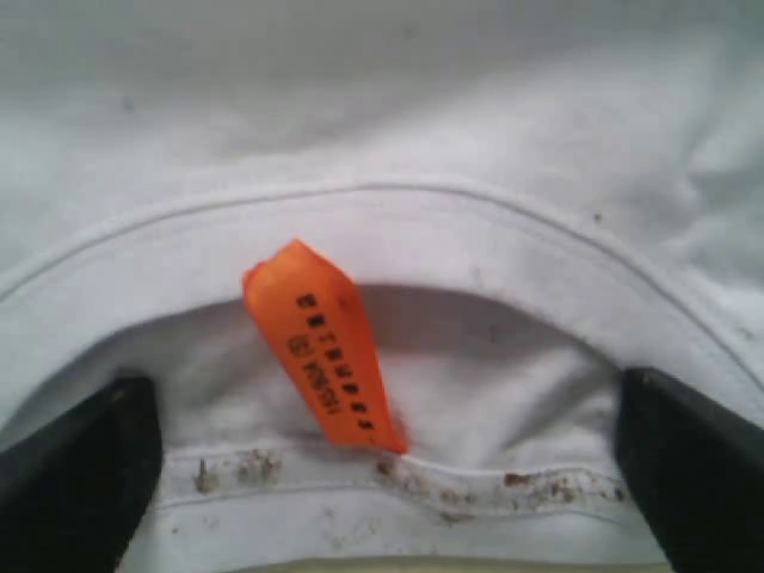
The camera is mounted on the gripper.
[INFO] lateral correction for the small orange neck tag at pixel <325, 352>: Left
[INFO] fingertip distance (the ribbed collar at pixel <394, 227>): 3.9 cm
